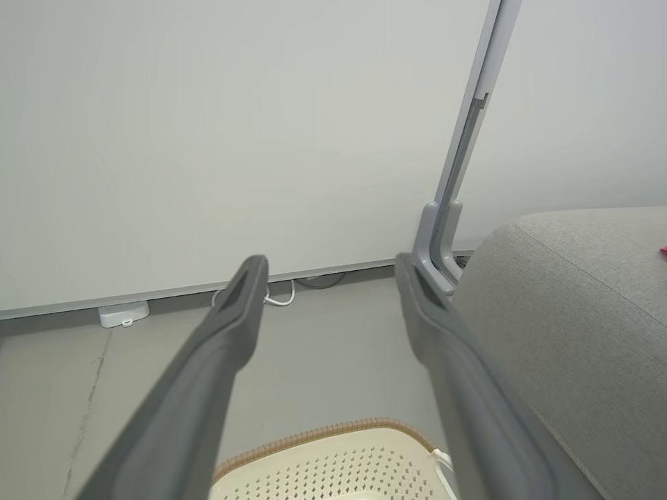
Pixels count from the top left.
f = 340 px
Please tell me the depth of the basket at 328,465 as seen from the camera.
About 17.2 inches
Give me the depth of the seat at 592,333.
About 16.3 inches
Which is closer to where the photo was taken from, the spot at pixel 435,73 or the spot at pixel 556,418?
The spot at pixel 556,418
